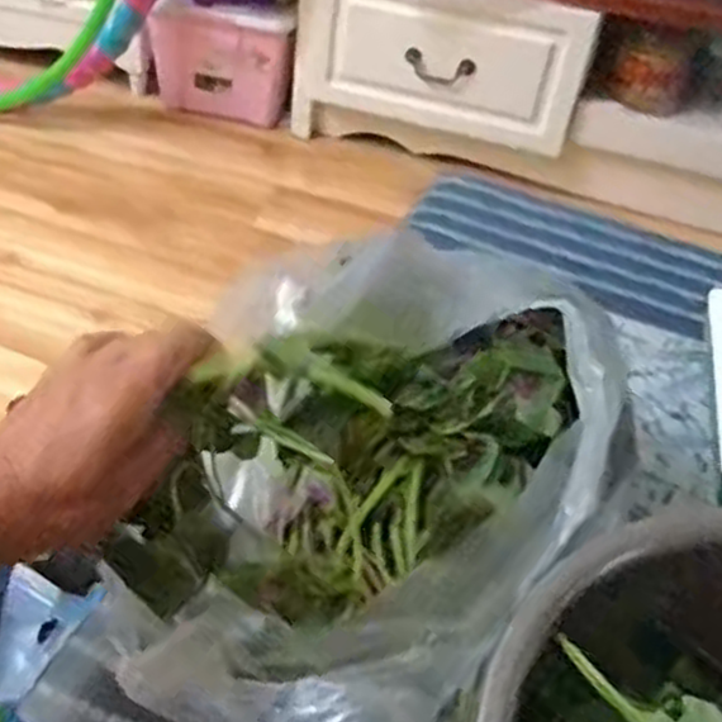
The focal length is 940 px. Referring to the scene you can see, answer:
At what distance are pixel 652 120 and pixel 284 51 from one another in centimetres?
68.1

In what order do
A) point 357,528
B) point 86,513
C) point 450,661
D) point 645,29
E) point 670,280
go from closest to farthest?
point 86,513
point 450,661
point 357,528
point 670,280
point 645,29

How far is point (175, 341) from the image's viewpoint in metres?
0.378

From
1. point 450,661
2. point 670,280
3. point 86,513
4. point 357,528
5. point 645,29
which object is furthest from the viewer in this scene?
point 645,29

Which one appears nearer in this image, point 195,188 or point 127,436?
point 127,436

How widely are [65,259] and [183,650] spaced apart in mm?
1383

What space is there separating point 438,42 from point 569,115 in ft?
0.865

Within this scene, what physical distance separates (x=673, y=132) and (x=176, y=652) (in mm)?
1527

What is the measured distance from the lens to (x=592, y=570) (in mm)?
436

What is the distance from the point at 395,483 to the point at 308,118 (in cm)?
142.2

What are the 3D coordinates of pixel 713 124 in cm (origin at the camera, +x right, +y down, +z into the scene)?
(60.4, -41.0, 169.3)

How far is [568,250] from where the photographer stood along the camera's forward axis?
0.836 metres

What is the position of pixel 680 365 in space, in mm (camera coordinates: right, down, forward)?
(234, 3, 728)

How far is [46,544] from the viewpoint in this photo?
1.181 feet

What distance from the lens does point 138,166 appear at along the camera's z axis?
5.803 ft

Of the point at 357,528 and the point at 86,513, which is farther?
the point at 357,528

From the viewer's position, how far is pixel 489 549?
0.464 m

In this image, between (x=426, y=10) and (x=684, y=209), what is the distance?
58.7 centimetres

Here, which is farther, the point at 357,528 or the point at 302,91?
the point at 302,91

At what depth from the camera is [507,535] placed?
46.6cm

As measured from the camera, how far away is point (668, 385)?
0.713 m

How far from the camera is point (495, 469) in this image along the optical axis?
0.561 metres

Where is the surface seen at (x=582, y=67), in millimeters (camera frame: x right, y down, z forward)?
(370, -497, 1629)
